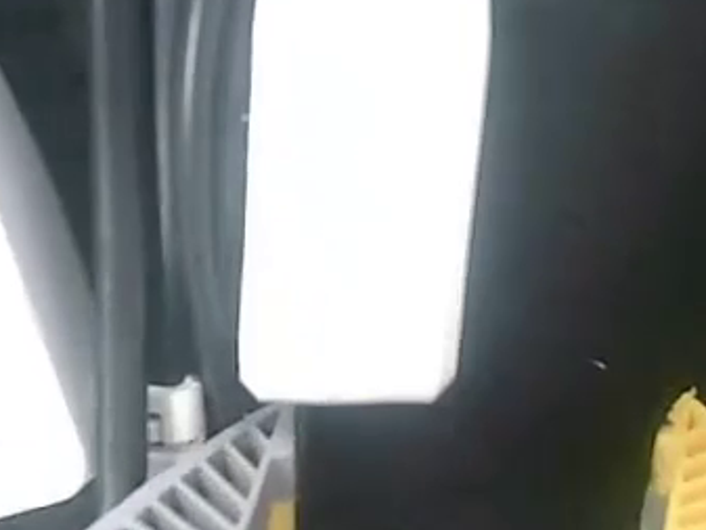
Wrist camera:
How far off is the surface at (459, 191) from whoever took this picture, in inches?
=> The surface at (459, 191) has a depth from the camera of 4.3 in.
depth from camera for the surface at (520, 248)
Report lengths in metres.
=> Along the camera's viewing axis, the surface at (520, 248) is 0.127 m out.
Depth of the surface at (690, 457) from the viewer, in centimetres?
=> Seen from the camera, the surface at (690, 457) lies at a depth of 11.1 cm.
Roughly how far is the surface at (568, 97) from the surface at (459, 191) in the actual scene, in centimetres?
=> From the surface at (568, 97) to the surface at (459, 191) it is 2.5 cm.
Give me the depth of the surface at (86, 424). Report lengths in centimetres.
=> The estimated depth of the surface at (86, 424) from the camera is 12.9 cm.
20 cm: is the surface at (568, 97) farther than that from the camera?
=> No.
